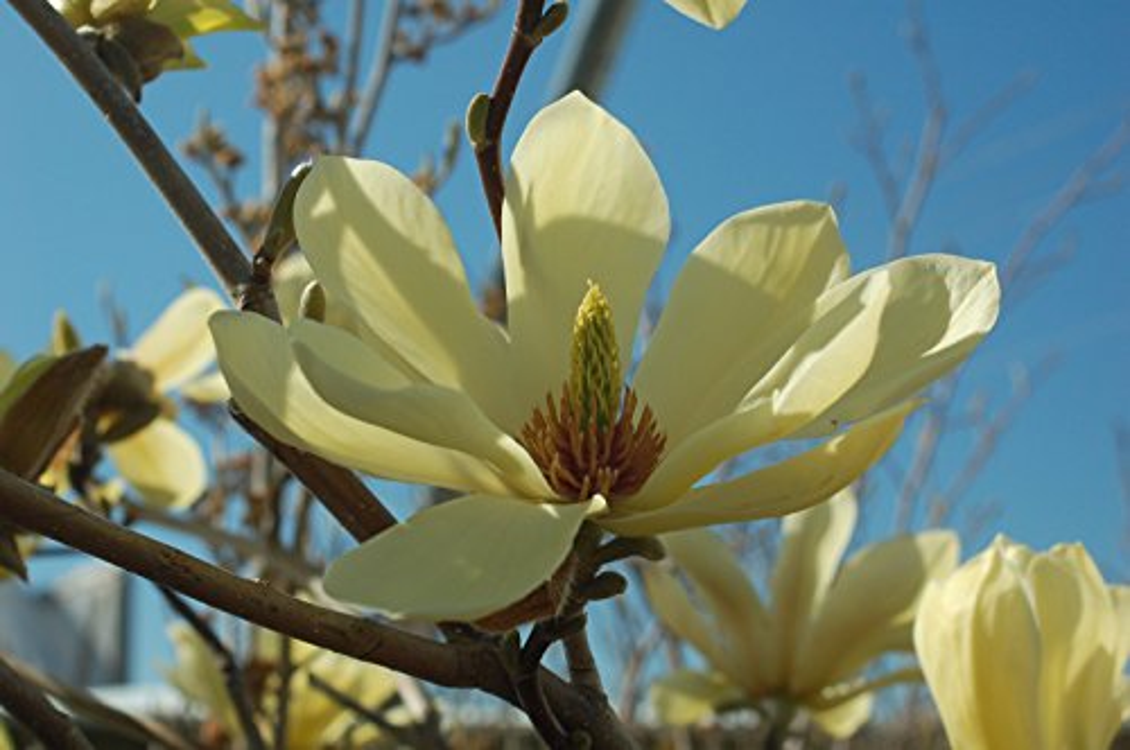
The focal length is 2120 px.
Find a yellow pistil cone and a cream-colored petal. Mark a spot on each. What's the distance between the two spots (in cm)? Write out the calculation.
Yellow pistil cone: at (595, 362), depth ≈ 37.7 cm
Cream-colored petal: at (575, 236), depth ≈ 38.3 cm
Gap across the image ≈ 2.3 cm
Depth gap = 38.3 - 37.7 = 0.6 cm
Total distance = √(gap across the image² + depth gap²) = √(2.3² + 0.6²) = 2.4 cm
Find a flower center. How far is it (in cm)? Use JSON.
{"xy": [593, 416], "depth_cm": 38.3}
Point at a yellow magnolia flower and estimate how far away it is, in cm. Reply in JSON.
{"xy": [572, 353], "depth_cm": 37.9}
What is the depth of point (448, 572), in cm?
31.2
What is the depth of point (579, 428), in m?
0.381
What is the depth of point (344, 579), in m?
0.304
